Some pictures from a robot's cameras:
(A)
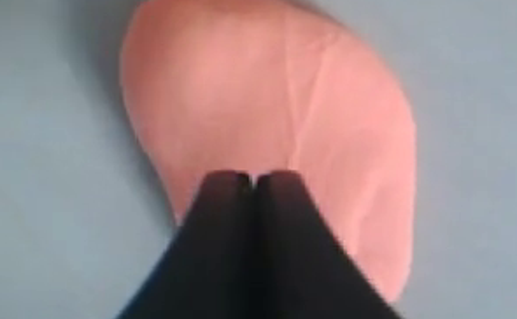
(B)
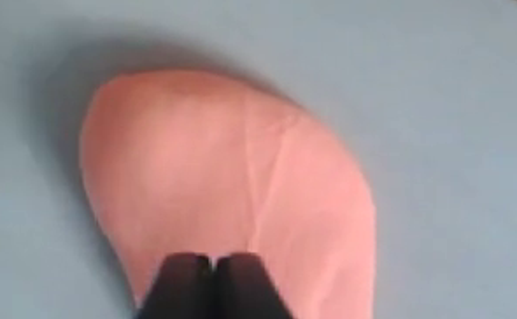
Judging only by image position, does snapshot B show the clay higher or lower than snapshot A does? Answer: lower
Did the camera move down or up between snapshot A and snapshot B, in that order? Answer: up
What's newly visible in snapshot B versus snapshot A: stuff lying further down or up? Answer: up
